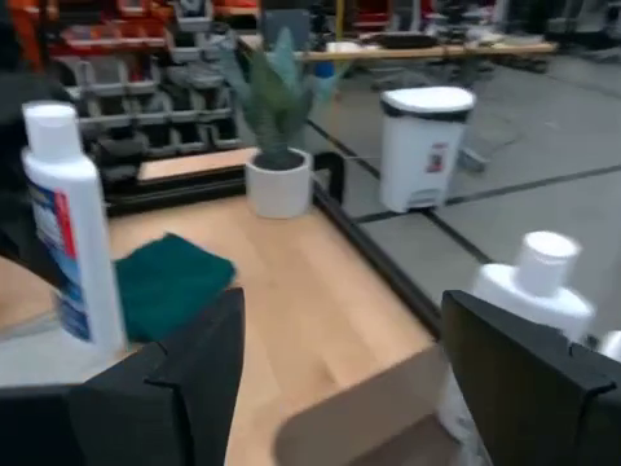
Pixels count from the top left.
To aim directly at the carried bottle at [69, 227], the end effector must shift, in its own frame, down.
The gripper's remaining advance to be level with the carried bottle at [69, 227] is 15.2 centimetres.
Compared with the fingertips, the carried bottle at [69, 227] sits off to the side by 16.3 centimetres to the left.
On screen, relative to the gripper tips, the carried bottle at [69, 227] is higher.
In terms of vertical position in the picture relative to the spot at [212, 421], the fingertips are further up.
